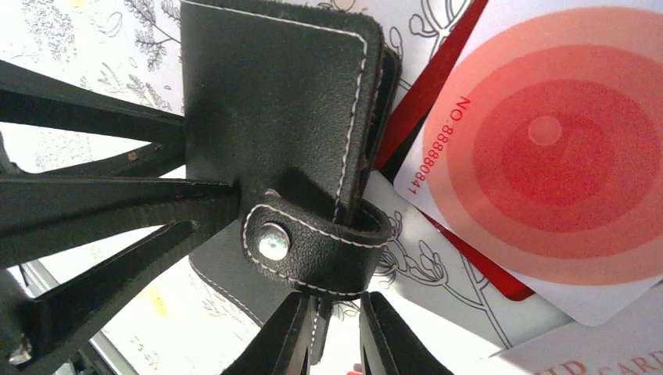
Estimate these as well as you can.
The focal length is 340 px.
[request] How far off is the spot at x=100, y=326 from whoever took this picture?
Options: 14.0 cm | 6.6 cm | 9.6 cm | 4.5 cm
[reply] 9.6 cm
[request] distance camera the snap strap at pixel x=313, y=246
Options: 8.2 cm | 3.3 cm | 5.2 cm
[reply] 8.2 cm
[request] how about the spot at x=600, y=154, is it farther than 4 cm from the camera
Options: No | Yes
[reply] Yes
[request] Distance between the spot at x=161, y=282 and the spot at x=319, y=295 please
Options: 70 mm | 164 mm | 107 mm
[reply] 164 mm
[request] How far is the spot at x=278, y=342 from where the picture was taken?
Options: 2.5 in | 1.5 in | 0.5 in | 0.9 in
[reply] 2.5 in
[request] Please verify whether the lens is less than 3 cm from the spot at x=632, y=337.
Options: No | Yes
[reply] No
